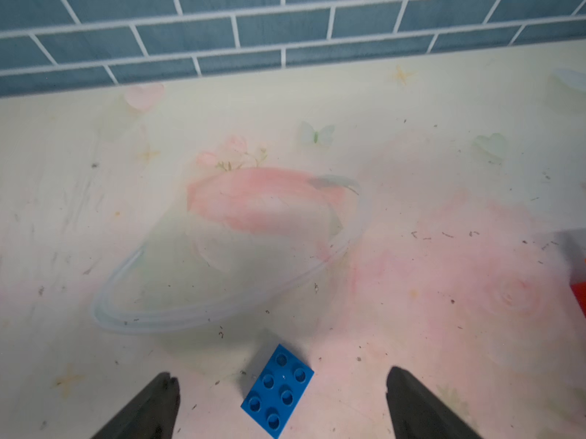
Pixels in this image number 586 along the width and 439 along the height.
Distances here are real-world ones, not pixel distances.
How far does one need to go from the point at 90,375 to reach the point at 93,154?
0.220 m

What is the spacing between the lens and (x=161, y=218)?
0.802 feet

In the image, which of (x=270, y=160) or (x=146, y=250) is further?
(x=270, y=160)

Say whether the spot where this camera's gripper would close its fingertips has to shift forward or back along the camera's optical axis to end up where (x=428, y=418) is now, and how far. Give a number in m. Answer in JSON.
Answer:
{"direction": "back", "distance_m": 0.028}

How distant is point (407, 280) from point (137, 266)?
0.812 feet

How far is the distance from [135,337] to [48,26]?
35.6 cm

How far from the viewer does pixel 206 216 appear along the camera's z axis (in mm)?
246

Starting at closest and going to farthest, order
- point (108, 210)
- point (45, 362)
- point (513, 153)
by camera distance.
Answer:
point (45, 362) < point (108, 210) < point (513, 153)

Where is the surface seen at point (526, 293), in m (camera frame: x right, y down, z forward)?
(0.203, 0.061, 0.221)

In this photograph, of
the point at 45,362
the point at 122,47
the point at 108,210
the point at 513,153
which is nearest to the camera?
the point at 45,362

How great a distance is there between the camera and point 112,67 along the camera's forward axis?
0.336m

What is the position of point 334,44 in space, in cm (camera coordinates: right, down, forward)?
(5.5, -22.1, 35.1)

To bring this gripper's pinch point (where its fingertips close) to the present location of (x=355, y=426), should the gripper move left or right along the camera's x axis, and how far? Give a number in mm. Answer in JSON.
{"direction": "right", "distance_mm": 50}

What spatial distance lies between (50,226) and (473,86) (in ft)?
1.666

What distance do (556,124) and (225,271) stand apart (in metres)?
0.402

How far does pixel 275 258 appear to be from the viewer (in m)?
0.229

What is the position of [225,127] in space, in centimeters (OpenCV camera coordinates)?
(-8.2, -10.2, 29.7)

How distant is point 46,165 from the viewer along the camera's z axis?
10.70 inches

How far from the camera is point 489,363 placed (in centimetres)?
19.6

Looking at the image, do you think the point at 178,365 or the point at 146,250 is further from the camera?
the point at 146,250

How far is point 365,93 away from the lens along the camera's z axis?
0.323m

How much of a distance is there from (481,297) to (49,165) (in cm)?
46.1

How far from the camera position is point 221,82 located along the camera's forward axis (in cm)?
33.0

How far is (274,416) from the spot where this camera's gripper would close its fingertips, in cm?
10.0

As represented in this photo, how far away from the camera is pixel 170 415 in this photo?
8.1cm

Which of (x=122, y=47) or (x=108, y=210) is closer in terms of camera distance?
(x=108, y=210)

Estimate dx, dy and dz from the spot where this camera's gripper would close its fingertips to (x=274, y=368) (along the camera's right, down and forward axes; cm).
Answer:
(-0.9, 4.6, 8.2)
